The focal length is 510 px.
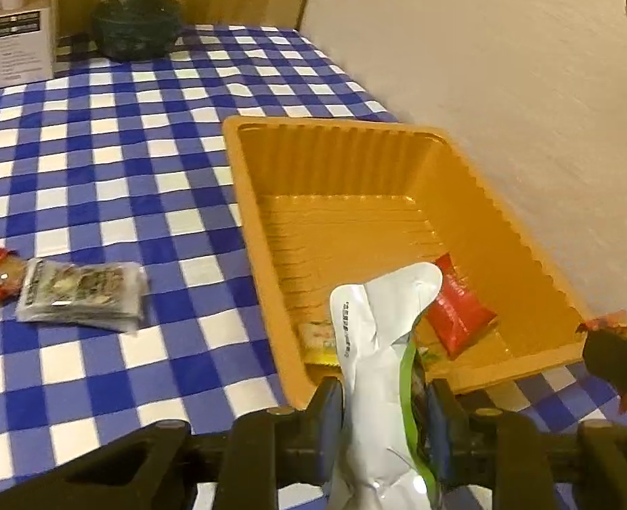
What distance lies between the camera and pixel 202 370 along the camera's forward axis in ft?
0.992

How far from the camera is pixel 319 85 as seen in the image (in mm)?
634

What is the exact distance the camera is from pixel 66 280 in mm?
304

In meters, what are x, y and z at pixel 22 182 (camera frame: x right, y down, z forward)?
(-0.262, -0.064, 0.395)

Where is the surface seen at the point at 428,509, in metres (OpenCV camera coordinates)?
(0.027, 0.063, 0.112)

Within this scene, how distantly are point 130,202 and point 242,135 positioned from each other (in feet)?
0.355

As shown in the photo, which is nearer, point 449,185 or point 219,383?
point 219,383

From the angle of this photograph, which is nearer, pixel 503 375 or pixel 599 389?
pixel 503 375

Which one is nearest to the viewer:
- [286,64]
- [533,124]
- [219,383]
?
[219,383]

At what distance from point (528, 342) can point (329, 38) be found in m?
0.560

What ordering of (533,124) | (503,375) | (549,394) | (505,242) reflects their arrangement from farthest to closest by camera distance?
(533,124) > (505,242) > (549,394) > (503,375)

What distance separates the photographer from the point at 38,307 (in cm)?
28.9

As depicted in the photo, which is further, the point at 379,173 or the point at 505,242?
the point at 379,173

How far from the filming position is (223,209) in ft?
1.371

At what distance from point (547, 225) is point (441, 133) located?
13.3 cm

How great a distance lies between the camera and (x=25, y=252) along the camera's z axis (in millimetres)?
340

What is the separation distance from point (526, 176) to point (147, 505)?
0.459 metres

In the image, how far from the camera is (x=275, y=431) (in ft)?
0.310

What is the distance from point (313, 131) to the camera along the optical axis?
421 mm

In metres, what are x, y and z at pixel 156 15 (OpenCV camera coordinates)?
(-0.206, -0.297, 0.565)

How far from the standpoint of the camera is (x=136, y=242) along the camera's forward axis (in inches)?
14.63

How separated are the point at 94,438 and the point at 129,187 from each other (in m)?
0.230

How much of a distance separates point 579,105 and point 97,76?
20.74 inches
